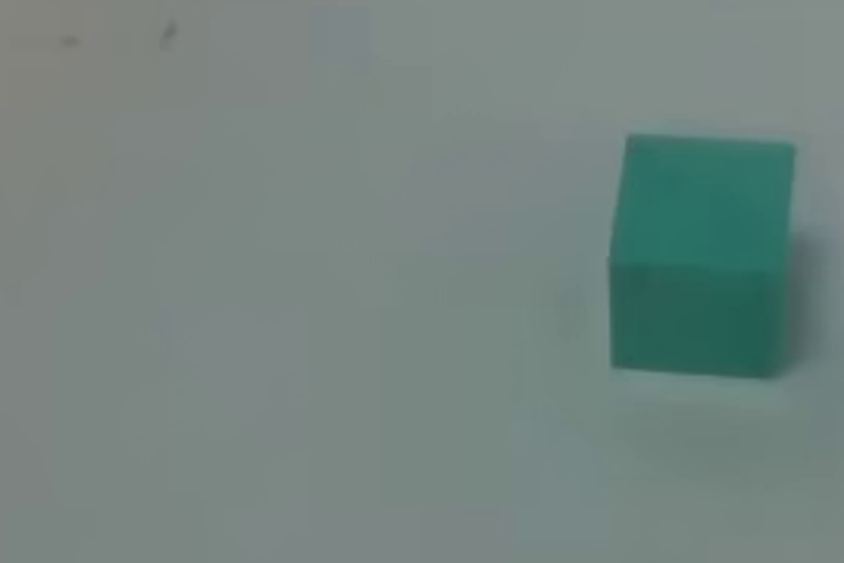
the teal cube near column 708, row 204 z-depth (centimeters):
43.8
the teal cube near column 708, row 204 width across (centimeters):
4.0
